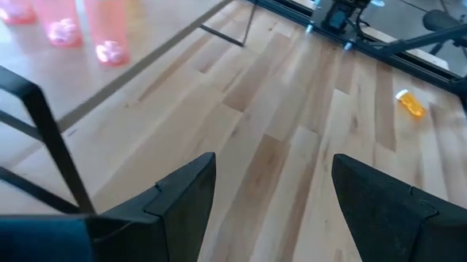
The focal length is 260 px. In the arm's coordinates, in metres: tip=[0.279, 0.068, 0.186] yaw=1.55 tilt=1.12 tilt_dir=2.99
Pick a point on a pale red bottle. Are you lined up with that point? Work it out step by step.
Pale red bottle: at (17, 10)
Going straight down, the gripper lands: below the image
Gap right in the image ≈ -0.187 m
Gap up in the image ≈ 0.131 m
Image right, in the arm's axes = (cos(yaw), sin(yaw)) = (cos(1.55), sin(1.55)) = (0.021, 1.000)
Image up, in the arm's axes = (-sin(yaw), cos(yaw)) = (-1.000, 0.021)
Move = gap right · image right + gap up · image up = -0.187 · (0.021, 1.000) + 0.131 · (-1.000, 0.021) = (-0.135, -0.184) m
Goal = tip + move = (0.279, 0.068) + (-0.135, -0.184) = (0.144, -0.116) m
Length of the move = √((-0.135)² + (-0.184)²) = 0.228 m
Lined up (within 0.02 m)? 0.228 ≥ 0.02, so no
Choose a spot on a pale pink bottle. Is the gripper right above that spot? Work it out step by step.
Pale pink bottle: at (106, 39)
Going straight down, the gripper lands: below the image
Gap right in the image ≈ -0.115 m
Gap up in the image ≈ 0.111 m
Image right, in the arm's axes = (cos(yaw), sin(yaw)) = (cos(1.55), sin(1.55)) = (0.021, 1.000)
Image up, in the arm's axes = (-sin(yaw), cos(yaw)) = (-1.000, 0.021)
Move = gap right · image right + gap up · image up = -0.115 · (0.021, 1.000) + 0.111 · (-1.000, 0.021) = (-0.113, -0.113) m
Goal = tip + move = (0.279, 0.068) + (-0.113, -0.113) = (0.166, -0.045) m
Length of the move = √((-0.113)² + (-0.113)²) = 0.160 m
Lined up (within 0.02 m)? 0.160 ≥ 0.02, so no
